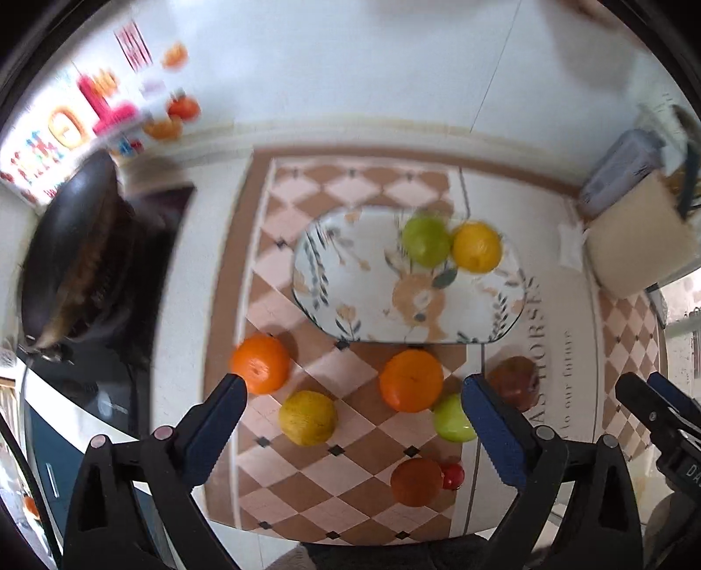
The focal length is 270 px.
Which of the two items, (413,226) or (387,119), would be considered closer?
(413,226)

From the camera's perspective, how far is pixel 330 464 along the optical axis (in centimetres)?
25.6

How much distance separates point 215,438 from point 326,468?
229 mm

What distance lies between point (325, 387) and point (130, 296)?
321 millimetres

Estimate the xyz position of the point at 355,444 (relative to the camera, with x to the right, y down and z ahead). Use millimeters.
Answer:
(4, 161, 263)

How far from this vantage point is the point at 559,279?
1.034 ft

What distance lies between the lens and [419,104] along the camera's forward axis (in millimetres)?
299

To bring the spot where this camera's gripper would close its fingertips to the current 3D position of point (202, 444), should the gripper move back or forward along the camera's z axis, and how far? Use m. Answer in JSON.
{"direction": "back", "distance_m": 0.064}

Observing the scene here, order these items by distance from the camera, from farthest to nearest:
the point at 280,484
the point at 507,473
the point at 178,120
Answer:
the point at 178,120 → the point at 280,484 → the point at 507,473

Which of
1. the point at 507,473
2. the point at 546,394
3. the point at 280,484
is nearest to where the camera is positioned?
the point at 507,473

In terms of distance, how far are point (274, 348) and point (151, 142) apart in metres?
0.446

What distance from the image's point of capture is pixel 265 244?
0.330 meters

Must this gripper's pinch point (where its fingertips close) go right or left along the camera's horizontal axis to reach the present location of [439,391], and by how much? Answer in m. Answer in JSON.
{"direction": "right", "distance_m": 0.085}

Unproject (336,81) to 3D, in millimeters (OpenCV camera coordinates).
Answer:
(-21, -286, 271)

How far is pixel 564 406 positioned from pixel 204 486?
0.492 m

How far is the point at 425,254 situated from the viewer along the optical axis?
276 millimetres

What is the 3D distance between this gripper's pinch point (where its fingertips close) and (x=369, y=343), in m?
0.166

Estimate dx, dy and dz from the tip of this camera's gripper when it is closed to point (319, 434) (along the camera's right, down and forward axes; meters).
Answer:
(-0.031, 0.093, 0.097)

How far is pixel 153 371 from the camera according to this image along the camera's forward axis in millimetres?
283

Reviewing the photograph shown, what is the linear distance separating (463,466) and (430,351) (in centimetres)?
14.9

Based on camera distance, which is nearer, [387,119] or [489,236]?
[489,236]

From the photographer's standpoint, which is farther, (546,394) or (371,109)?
(371,109)

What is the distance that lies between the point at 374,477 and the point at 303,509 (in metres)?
0.095

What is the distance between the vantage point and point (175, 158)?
0.362m

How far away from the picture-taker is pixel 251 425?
26.8cm

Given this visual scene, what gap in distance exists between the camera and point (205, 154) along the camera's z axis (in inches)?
14.57

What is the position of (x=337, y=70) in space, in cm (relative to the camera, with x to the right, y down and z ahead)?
(-2.0, -29.0, 25.3)
